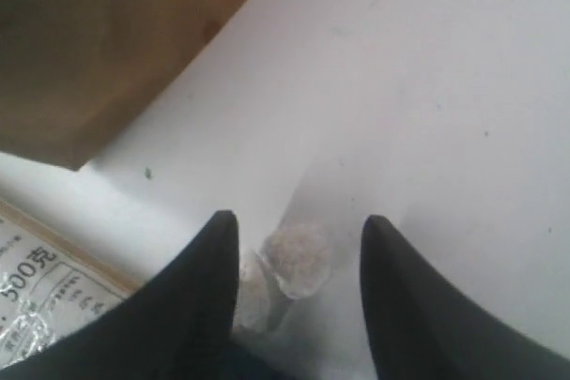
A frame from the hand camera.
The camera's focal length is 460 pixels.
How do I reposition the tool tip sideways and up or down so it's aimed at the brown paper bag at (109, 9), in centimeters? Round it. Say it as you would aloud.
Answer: Left four centimetres, then up six centimetres
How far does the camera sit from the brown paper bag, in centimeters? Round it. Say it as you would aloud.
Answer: Eleven centimetres
